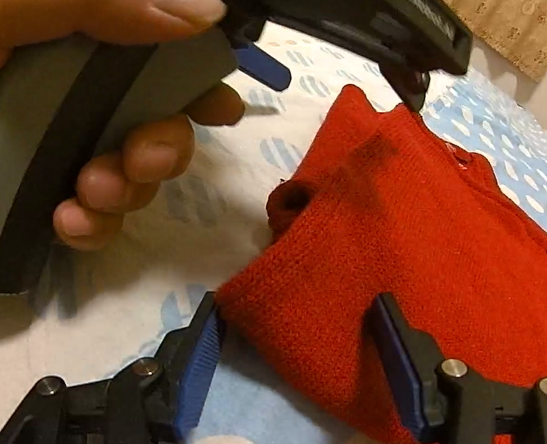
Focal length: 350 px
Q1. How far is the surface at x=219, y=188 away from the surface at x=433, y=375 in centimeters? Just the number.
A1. 11.8

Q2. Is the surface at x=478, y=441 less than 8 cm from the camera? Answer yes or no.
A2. yes

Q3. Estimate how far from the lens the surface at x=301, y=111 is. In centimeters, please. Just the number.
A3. 23.1

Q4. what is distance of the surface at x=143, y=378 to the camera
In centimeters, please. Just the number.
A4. 7.2

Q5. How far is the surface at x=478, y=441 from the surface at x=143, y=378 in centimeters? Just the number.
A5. 7.4

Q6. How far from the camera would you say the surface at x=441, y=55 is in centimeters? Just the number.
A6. 9.1

